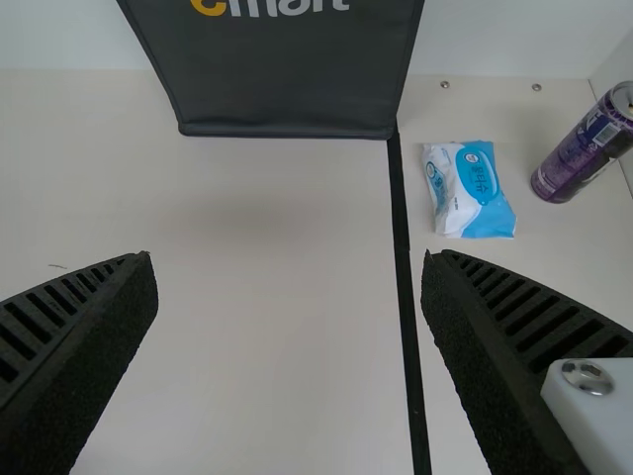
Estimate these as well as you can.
| which farther the black strip at column 397, row 178 vs the purple can | the black strip |
| grip width for the wipes pack | 3.0 in |
| the wipes pack measured length | 4.6 in |
